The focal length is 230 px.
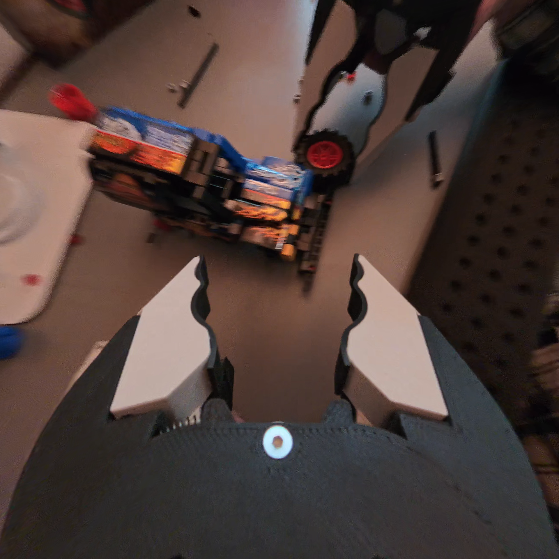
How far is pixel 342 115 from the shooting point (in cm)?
25.5

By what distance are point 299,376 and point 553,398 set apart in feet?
0.656

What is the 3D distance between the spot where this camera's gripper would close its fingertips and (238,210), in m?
0.048

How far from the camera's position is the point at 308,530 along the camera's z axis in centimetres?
3.8

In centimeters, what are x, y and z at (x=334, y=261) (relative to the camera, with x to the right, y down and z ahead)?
(5.2, -1.7, 22.0)

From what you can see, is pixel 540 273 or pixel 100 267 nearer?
pixel 540 273

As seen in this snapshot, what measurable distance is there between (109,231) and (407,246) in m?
0.294

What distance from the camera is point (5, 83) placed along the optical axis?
28.5cm

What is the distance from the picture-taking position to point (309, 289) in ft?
0.688

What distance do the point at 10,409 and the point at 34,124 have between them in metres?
0.299

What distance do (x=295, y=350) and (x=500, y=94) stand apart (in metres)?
0.313

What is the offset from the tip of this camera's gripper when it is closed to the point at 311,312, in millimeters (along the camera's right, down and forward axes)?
(29, 45, 60)

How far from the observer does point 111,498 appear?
0.042 meters

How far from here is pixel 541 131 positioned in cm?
21.5

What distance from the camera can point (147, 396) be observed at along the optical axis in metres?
0.062

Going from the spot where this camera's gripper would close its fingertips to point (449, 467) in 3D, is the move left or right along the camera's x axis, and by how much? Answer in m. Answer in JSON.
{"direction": "right", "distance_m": 0.035}

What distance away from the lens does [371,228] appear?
22.6cm

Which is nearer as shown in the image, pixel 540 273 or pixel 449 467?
pixel 449 467

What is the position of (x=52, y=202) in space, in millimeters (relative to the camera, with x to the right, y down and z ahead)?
(-236, -80, 244)

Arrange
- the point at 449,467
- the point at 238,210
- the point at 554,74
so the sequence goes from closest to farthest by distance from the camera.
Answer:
1. the point at 449,467
2. the point at 238,210
3. the point at 554,74

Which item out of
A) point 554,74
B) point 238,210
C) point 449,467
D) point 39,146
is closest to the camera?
point 449,467

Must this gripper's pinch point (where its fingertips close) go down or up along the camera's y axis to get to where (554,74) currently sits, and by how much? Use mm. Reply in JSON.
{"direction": "up", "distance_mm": 171}

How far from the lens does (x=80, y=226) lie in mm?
241

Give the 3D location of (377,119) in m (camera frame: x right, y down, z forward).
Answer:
(0.079, -0.128, 0.188)

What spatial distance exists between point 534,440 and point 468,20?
306 millimetres

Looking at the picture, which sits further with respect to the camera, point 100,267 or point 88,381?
point 100,267

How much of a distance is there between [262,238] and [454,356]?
0.434ft
